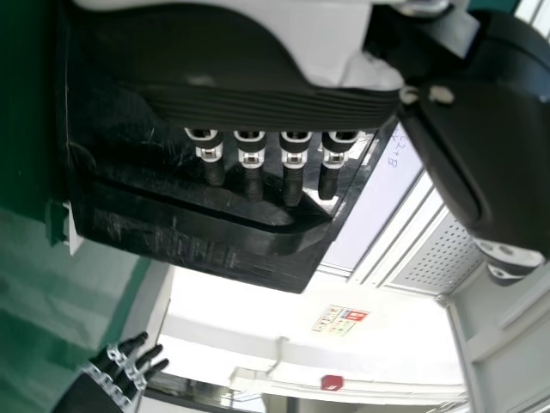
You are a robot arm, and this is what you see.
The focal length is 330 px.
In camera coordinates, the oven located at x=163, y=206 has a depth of 23.1 cm.
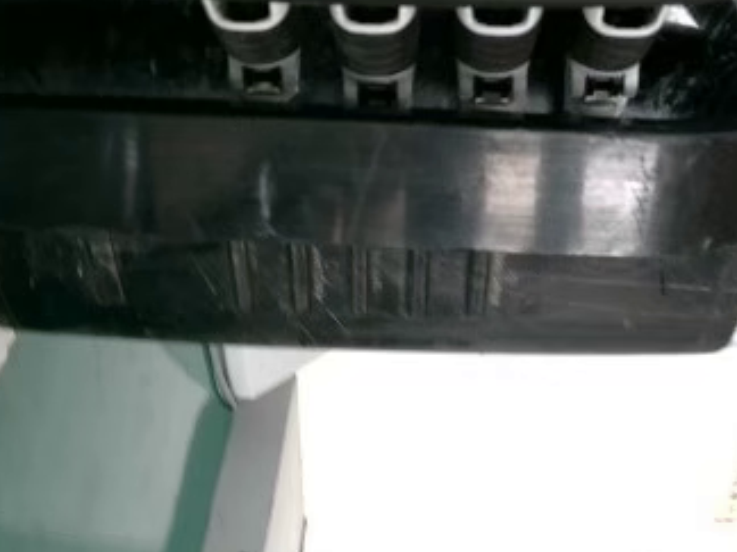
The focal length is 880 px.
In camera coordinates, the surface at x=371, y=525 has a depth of 123.2 cm.
